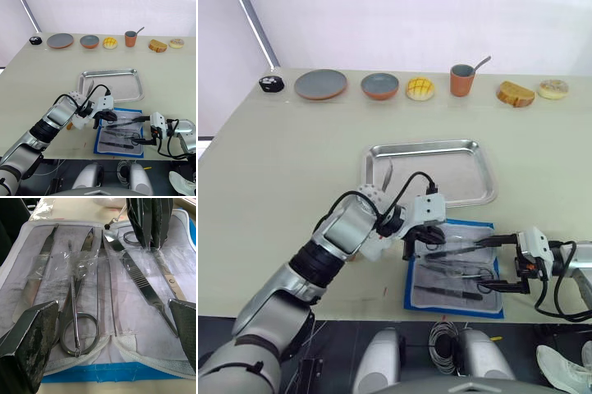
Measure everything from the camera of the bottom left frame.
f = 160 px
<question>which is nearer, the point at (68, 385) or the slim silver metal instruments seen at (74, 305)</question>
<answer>The point at (68, 385).</answer>
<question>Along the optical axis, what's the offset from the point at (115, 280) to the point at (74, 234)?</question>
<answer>4.6 cm.</answer>
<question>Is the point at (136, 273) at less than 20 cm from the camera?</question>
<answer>Yep.</answer>
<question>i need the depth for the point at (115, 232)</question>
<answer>16.4 cm.</answer>
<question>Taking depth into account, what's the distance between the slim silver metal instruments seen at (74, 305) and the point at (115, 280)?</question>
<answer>3.6 cm.</answer>
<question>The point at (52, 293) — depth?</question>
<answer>11.2 cm.</answer>
